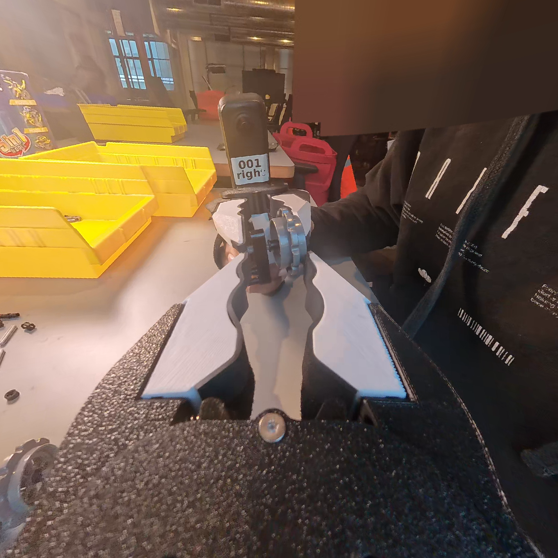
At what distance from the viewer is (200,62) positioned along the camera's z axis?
4.300 meters

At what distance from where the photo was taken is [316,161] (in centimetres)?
98.4

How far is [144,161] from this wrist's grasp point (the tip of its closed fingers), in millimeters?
625

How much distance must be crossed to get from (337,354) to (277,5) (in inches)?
256.05

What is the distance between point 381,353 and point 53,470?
8.5 cm

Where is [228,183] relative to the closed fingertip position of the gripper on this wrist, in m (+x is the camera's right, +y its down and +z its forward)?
(-0.143, -0.254, 0.505)

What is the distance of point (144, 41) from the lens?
3.893 meters

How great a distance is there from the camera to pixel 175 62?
4.183 m

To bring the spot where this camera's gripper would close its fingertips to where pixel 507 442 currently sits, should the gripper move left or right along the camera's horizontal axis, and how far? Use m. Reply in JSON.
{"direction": "right", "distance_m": 0.152}

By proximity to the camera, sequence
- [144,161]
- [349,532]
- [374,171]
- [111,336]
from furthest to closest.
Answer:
1. [144,161]
2. [374,171]
3. [111,336]
4. [349,532]

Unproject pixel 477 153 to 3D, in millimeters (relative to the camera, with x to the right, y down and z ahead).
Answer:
(157, -99, 185)

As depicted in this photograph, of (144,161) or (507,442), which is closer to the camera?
(507,442)

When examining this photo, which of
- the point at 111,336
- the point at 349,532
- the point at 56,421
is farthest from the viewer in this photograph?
the point at 111,336

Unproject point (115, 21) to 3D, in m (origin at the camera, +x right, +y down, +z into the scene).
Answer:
(-2.551, -4.019, 3.660)

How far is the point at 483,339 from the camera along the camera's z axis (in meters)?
0.175

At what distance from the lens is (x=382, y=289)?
0.324 m

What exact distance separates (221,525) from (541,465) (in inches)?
8.14

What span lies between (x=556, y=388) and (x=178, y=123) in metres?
1.187

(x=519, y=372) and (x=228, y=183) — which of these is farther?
(x=228, y=183)

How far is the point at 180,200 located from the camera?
463 millimetres

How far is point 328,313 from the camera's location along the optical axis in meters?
0.089

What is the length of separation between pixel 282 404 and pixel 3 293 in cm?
36.0

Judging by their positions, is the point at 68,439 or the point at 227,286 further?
the point at 227,286

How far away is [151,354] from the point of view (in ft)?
0.239

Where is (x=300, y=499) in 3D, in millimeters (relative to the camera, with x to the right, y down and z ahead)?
(4, 40, 42)

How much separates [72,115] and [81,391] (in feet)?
3.178

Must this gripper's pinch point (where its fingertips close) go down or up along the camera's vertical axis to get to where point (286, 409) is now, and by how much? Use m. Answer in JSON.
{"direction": "down", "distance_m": 0.122}
